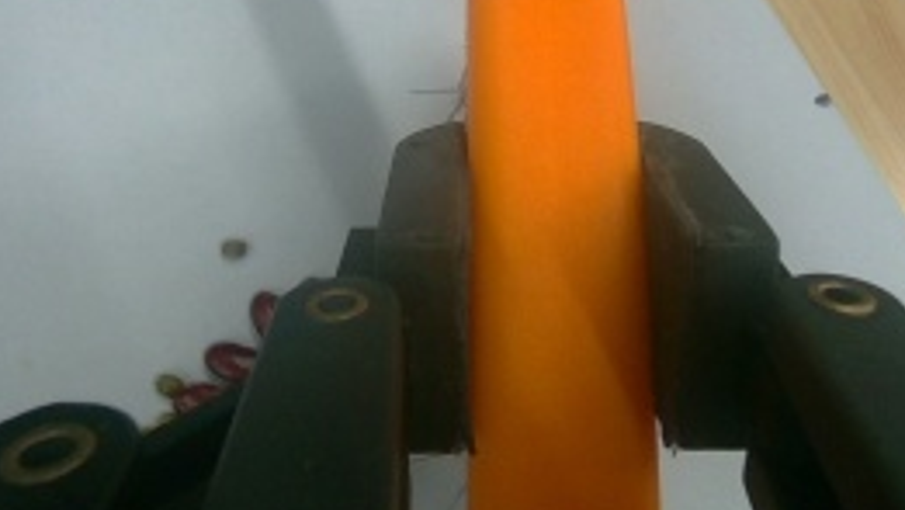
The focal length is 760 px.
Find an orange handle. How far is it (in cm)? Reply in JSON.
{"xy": [563, 466], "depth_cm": 8.1}
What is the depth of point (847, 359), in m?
0.064
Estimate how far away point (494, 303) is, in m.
0.086
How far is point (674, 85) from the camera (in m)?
0.219
